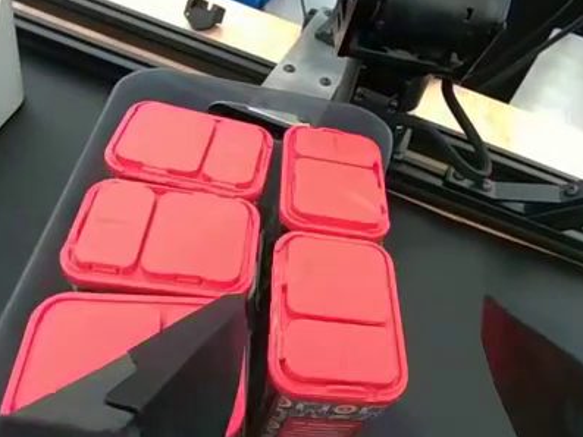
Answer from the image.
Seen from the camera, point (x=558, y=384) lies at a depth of 2.9 in.
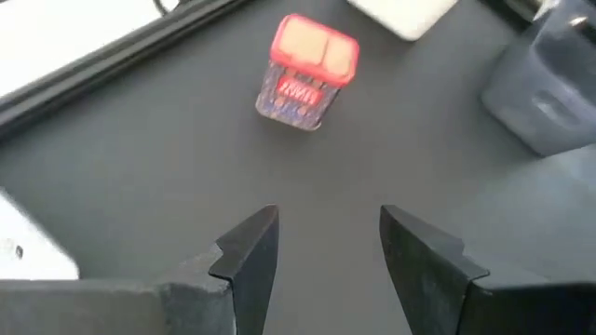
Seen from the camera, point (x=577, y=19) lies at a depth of 16.3 in.
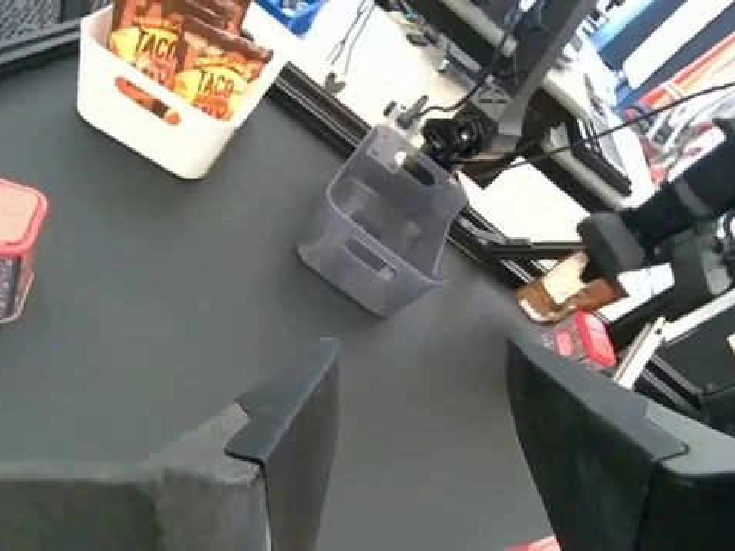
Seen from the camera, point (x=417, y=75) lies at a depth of 121.5 in.
